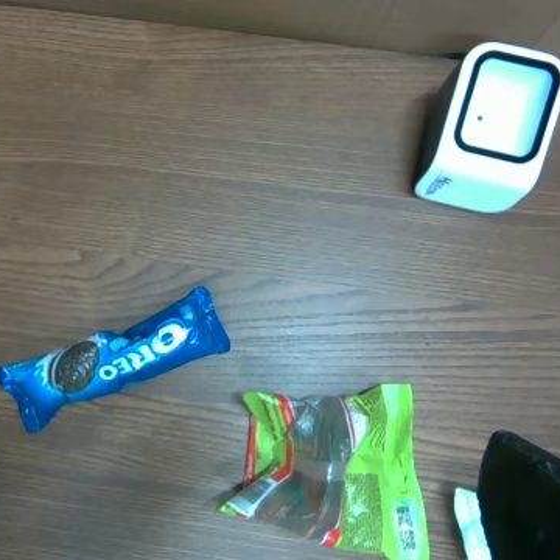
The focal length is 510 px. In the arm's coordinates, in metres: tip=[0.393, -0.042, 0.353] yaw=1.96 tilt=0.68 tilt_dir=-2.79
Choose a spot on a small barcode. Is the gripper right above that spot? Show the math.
Small barcode: at (246, 500)
Going straight down, the gripper lands at: (190, 408)
Error right in the picture ≈ 0.044 m
Error up in the picture ≈ -0.069 m
Picture right, in the arm's axes = (cos(yaw), sin(yaw)) = (cos(1.96), sin(1.96)) = (-0.379, 0.925)
Picture up, in the arm's axes = (-sin(yaw), cos(yaw)) = (-0.925, -0.379)
Move = error right × picture right + error up × picture up = 0.044 × (-0.379, 0.925) + (-0.069) × (-0.925, -0.379) = (0.047, 0.067) m
New position = tip + move = (0.393, -0.042) + (0.047, 0.067) = (0.440, 0.025) m
Distance to move = √(0.047² + 0.067²) = 0.082 m
Lined up (within 0.02 m)? 0.082 ≥ 0.02, so no
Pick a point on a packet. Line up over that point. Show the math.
Packet: at (330, 484)
Going straight down, the gripper lands at: (190, 408)
Error right in the picture ≈ 0.107 m
Error up in the picture ≈ -0.055 m
Picture right, in the arm's axes = (cos(yaw), sin(yaw)) = (cos(1.96), sin(1.96)) = (-0.379, 0.925)
Picture up, in the arm's axes = (-sin(yaw), cos(yaw)) = (-0.925, -0.379)
Move = error right × picture right + error up × picture up = 0.107 × (-0.379, 0.925) + (-0.055) × (-0.925, -0.379) = (0.010, 0.120) m
New position = tip + move = (0.393, -0.042) + (0.010, 0.120) = (0.403, 0.078) m
Distance to move = √(0.010² + 0.120²) = 0.120 m
Lined up before the move (within 0.02 m)? 0.120 ≥ 0.02, so no
